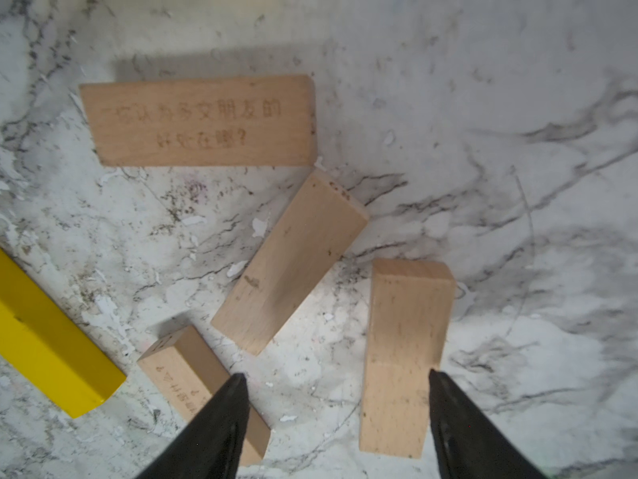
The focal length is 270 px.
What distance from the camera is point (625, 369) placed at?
0.109 m

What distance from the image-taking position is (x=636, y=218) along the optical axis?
0.089m

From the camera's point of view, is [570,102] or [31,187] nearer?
[570,102]

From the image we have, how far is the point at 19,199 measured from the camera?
125mm

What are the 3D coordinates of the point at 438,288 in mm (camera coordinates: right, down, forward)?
(43, 16, 93)

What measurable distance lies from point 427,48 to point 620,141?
69mm

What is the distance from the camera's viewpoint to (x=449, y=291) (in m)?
0.093

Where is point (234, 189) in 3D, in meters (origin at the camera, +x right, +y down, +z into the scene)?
(-0.033, -0.018, 0.109)

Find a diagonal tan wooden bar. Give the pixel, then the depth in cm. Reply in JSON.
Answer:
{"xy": [290, 265], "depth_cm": 10.0}

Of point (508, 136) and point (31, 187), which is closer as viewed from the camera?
point (508, 136)

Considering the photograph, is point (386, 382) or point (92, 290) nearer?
point (386, 382)

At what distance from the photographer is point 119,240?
0.125m

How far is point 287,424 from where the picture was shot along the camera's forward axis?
151mm

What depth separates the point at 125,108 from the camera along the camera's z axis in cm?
8.9

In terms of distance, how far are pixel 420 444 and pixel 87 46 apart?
0.659 feet

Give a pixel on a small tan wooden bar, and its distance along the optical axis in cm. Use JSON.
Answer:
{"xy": [198, 386], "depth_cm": 12.9}

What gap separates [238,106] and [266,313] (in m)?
0.071

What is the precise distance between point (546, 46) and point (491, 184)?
0.131ft

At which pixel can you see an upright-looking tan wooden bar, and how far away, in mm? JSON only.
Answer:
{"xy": [405, 353], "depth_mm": 106}

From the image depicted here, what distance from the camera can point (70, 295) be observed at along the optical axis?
14.1cm
